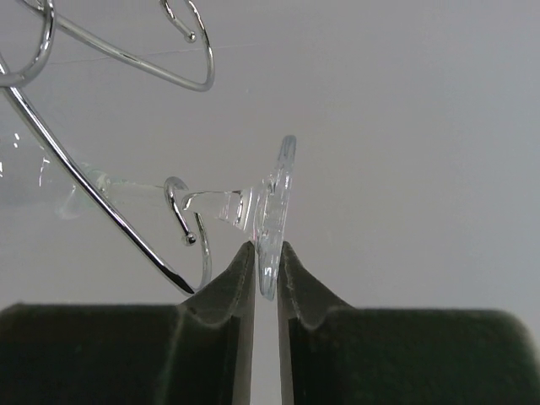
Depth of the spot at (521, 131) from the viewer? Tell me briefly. The spot at (521, 131) sits 30.0 cm from the camera.
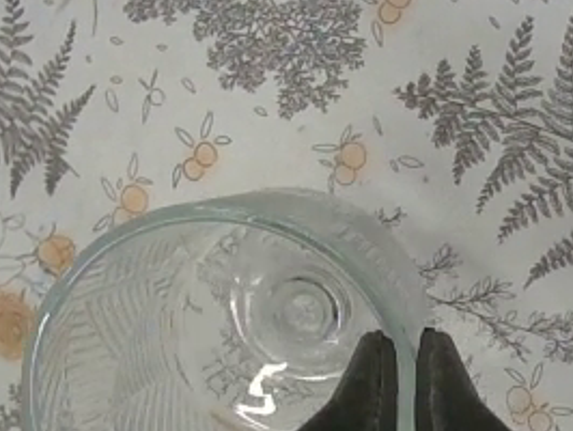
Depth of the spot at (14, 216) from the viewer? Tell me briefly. The spot at (14, 216) sits 37.6 cm from the camera.
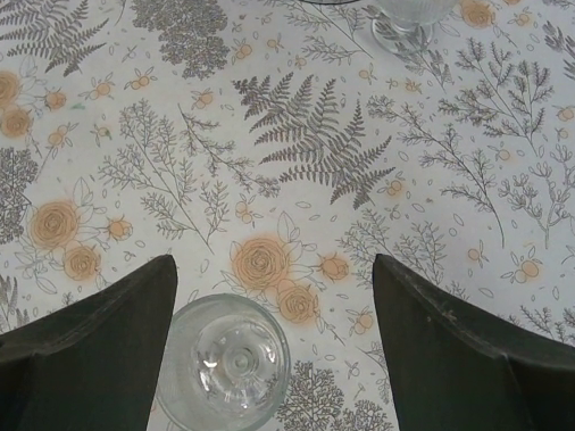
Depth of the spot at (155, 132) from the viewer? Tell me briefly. The spot at (155, 132) sits 37.7 cm from the camera.
